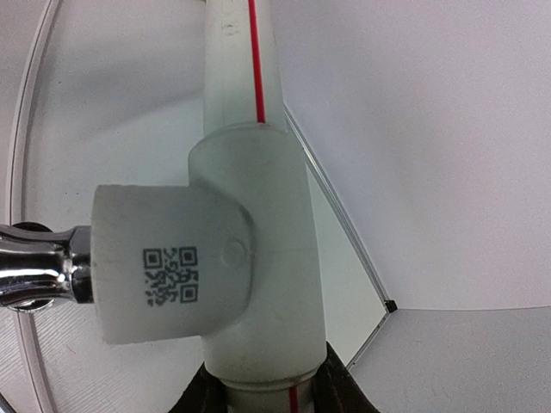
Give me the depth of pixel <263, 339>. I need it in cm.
Depth: 6.3 cm.

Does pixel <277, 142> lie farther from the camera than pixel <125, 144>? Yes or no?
no

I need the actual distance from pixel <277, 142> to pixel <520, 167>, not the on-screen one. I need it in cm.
It comes to 48.5 cm.

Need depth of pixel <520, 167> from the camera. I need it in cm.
Its depth is about 35.0 cm.

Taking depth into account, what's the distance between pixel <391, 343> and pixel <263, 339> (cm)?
Looks like 66.6 cm.

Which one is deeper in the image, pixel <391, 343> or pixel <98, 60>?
Pixel <391, 343>, it's more distant.

